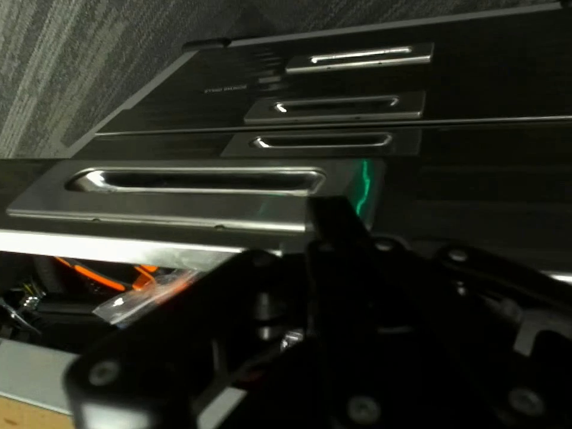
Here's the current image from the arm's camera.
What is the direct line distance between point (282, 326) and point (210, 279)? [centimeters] 2.8 centimetres
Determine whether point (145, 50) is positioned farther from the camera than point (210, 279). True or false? True
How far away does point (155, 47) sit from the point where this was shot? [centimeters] 115.4 centimetres
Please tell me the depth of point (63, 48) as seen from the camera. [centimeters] 124.1 centimetres
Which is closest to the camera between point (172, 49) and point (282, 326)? Point (282, 326)
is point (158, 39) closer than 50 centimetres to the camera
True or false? False
